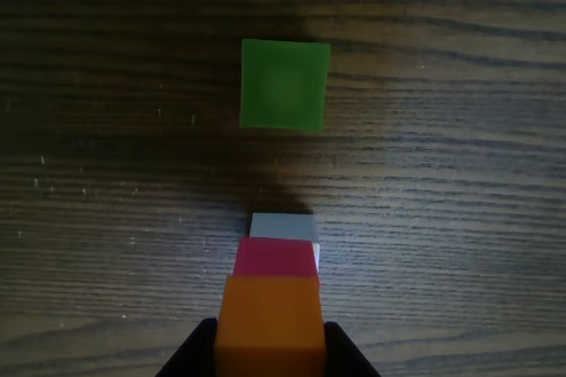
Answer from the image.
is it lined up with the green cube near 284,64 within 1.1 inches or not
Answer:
No
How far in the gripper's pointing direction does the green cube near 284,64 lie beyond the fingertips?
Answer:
Approximately 1.9 inches
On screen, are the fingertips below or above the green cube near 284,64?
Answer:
Below
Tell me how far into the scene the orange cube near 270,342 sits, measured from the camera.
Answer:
Approximately 3.2 inches
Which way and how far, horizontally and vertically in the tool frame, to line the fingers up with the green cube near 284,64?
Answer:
Right by 0.1 inches, then up by 2.5 inches
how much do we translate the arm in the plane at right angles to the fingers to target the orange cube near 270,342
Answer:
Right by 0.1 inches, then up by 0.5 inches
